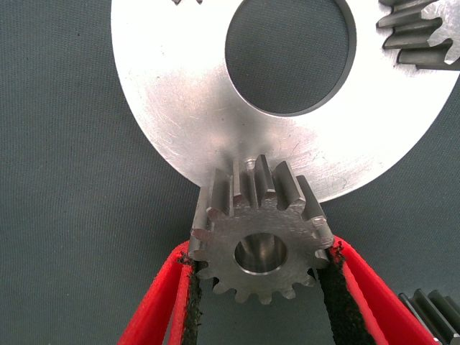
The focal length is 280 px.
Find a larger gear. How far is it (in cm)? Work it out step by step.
Location: (261, 231)
Opposite edges: (193, 258), (320, 208)
Size in pixels = sqrt((320 - 193)**2 + (258 - 208)**2) = 136 px
Physical size ~ 3.9 cm
Depth = focal length * physical size / size in pixels = 280 * 3.9 / 136 = 8.0 cm
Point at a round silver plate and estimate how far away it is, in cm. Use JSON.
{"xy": [341, 143], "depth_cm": 11.7}
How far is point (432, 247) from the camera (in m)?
0.15
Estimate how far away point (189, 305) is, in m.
0.07
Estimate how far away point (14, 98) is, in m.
0.12
